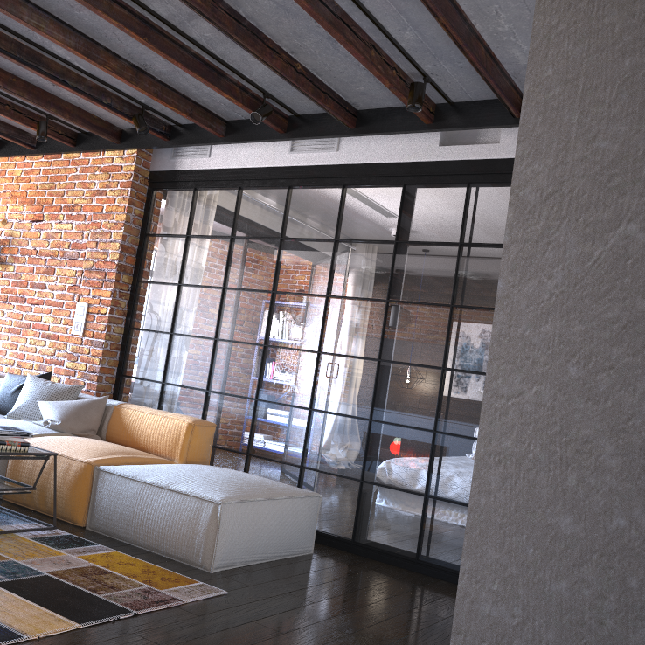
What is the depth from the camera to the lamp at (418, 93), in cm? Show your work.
Edge pixels: (423, 77), (416, 113)
Actual span parallel to the image plane: about 19.9 cm
Span in pixels = sqrt((423 - 416)^2 + (113 - 77)^2) = 37 px
Focal length: about 780 px
Depth = focal length * actual span / span in pixels = 780 * 19.9 / 37 = 419.5 cm
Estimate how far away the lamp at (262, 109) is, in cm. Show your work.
Edge pixels: (265, 95), (255, 124)
Actual span parallel to the image plane: about 19.3 cm
Span in pixels = sqrt((265 - 255)^2 + (124 - 95)^2) = 31 px
Depth = focal length * actual span / span in pixels = 780 * 19.3 / 31 = 485.6 cm
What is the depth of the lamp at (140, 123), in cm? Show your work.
Edge pixels: (141, 108), (147, 133)
Actual span parallel to the image plane: about 17.8 cm
Span in pixels = sqrt((147 - 141)^2 + (133 - 108)^2) = 26 px
Depth = focal length * actual span / span in pixels = 780 * 17.8 / 26 = 534.0 cm
